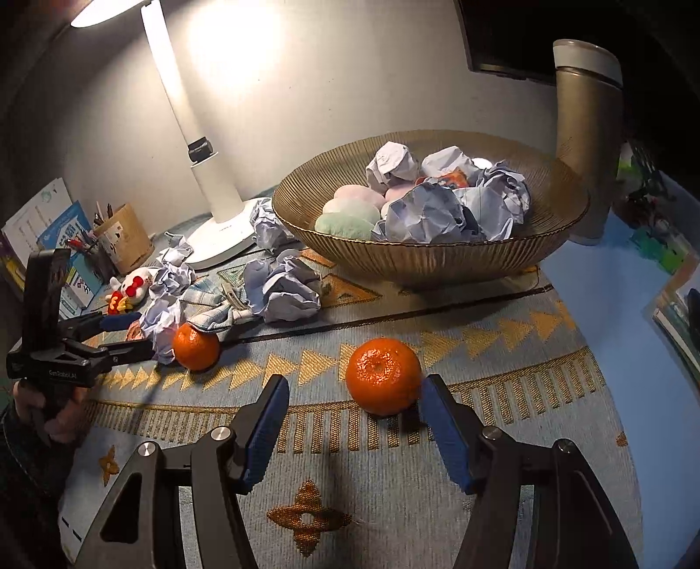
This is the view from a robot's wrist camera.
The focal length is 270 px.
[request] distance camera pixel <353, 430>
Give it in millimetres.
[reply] around 137 mm
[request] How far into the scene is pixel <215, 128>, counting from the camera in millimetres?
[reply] around 310 mm
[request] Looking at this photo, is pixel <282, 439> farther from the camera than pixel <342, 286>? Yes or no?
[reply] no
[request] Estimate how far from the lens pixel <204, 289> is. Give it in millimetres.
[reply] around 211 mm
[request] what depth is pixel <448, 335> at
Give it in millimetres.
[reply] around 164 mm
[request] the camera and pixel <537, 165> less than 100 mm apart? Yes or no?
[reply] no
